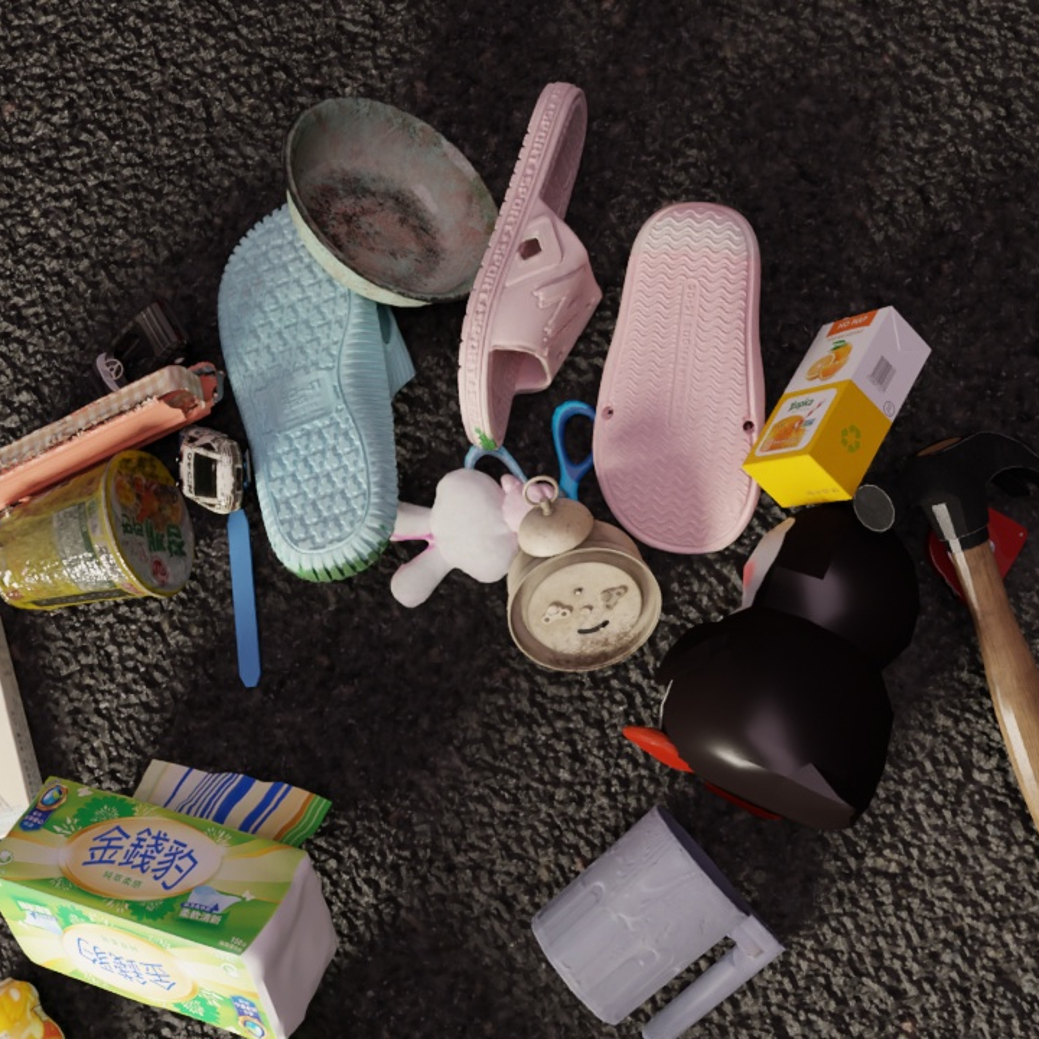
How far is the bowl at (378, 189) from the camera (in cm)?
84.8
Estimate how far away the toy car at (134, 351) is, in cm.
88.5
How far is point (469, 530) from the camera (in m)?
0.833
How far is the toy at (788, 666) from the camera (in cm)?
76.5
